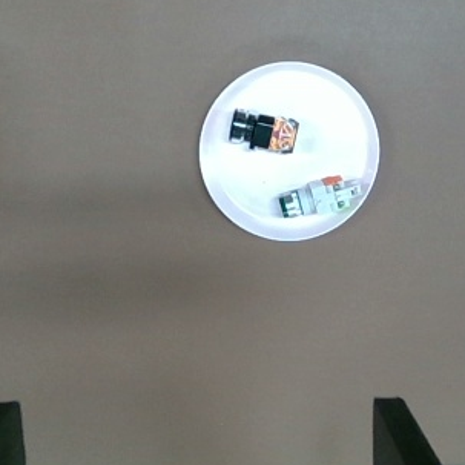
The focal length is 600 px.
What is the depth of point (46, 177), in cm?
64.6
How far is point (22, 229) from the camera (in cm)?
65.7
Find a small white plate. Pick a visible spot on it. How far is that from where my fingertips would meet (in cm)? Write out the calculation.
Where the fingertips would meet: at (197, 410), depth ~ 16.4 cm
Small white plate: at (244, 180), depth ~ 63.1 cm
Forward = object depth - fingertip depth = 63.1 - 16.4 = 46.7 cm
Right of the fingertips ~ 1.9 cm
Down from the fingertips ~ -7.4 cm
Straight-line distance = sqrt(forward**2 + right**2 + down**2) = sqrt(46.7**2 + 1.9**2 + (-7.4)**2) = 47.3 cm
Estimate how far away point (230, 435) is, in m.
0.69
